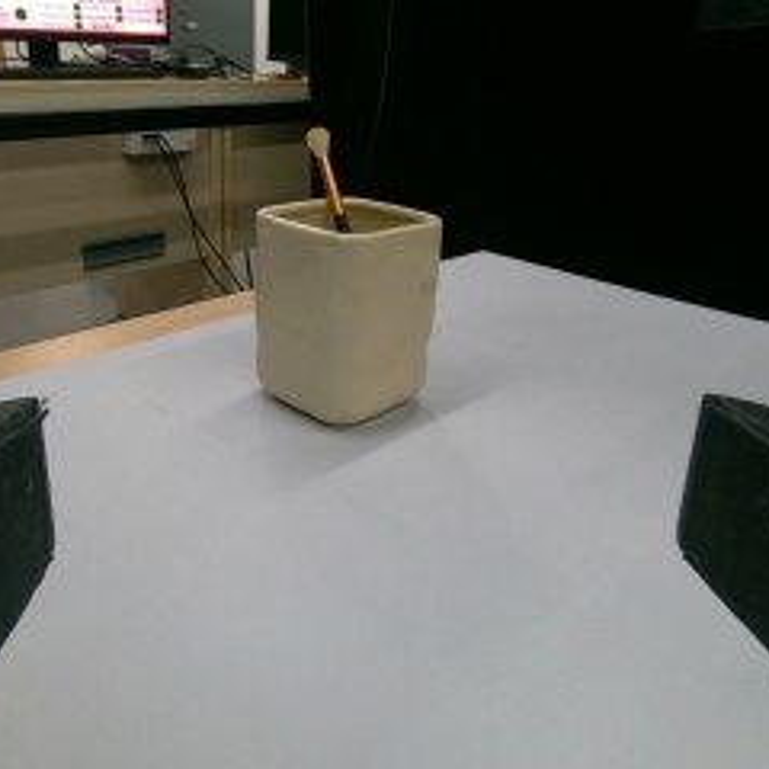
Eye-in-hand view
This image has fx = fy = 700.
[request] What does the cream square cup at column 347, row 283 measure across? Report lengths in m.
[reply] roughly 0.097 m
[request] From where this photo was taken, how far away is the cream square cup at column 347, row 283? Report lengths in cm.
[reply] roughly 34.1 cm
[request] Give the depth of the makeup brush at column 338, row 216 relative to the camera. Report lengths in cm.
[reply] roughly 41.0 cm
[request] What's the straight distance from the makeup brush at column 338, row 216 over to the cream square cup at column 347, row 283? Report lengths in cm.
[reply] roughly 8.5 cm
